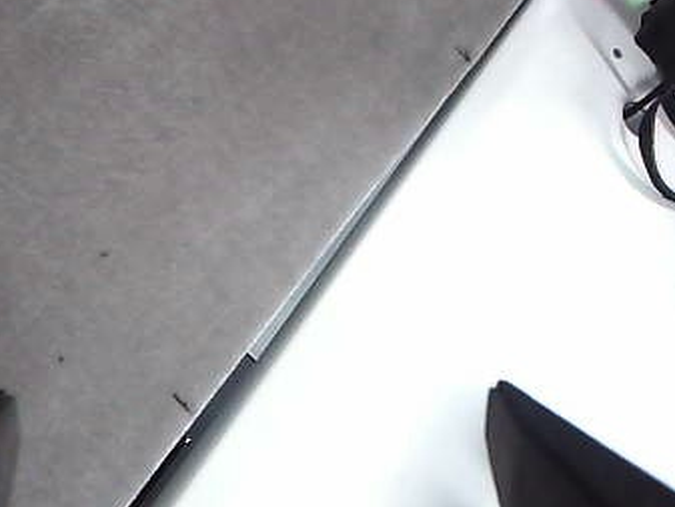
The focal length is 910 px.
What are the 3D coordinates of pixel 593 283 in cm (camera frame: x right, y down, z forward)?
(11.9, 1.3, 44.1)

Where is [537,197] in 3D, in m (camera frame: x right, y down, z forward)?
(0.094, -0.027, 0.437)

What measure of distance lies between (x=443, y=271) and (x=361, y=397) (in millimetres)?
71

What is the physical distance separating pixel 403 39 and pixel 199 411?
0.20 metres

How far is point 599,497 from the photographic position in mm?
93

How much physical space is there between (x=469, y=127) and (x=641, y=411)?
0.495 ft

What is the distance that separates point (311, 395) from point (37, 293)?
111mm

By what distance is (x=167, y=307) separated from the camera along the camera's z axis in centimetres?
32.9

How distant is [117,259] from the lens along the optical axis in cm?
32.3

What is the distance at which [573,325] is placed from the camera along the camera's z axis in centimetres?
42.9

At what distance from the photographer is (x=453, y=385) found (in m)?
0.39

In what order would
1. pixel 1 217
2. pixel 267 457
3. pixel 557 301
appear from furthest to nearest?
1. pixel 557 301
2. pixel 267 457
3. pixel 1 217

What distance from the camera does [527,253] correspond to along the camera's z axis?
42.6 centimetres

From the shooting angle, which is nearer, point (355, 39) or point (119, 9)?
point (119, 9)

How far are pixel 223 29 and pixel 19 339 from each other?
154mm

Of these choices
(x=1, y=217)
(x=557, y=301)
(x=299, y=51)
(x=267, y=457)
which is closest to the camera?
(x=1, y=217)

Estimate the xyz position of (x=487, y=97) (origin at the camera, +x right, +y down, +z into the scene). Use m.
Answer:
(0.071, -0.075, 0.439)

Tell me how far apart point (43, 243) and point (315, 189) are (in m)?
0.12

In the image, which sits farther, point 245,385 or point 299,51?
point 299,51

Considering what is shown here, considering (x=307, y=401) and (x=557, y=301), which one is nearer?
(x=307, y=401)

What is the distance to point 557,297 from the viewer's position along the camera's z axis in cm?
42.8

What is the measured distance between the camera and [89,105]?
332 mm

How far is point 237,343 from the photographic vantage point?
340mm
